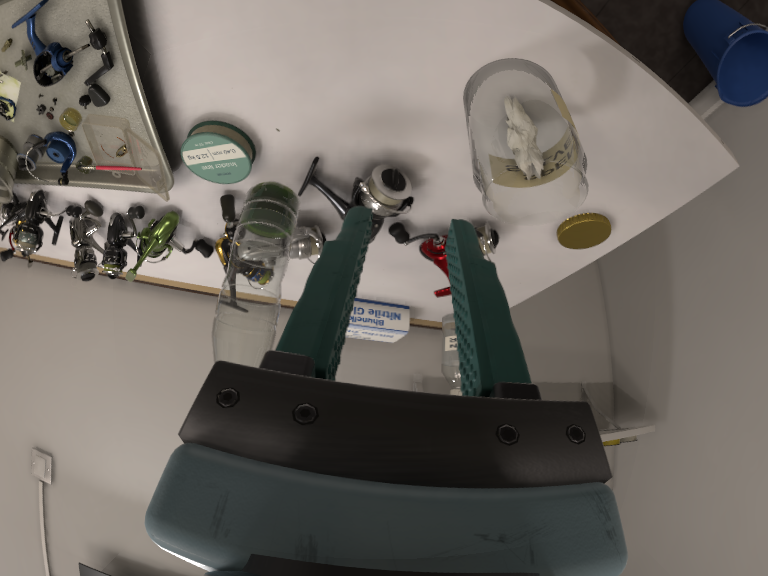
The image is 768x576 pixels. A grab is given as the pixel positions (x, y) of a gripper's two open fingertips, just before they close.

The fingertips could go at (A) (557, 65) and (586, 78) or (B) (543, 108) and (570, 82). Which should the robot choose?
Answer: B

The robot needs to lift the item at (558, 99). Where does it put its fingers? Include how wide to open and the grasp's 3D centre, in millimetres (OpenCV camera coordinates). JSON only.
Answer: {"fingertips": [[546, 104], [569, 87]], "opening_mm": 24, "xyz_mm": [133, -146, 212]}

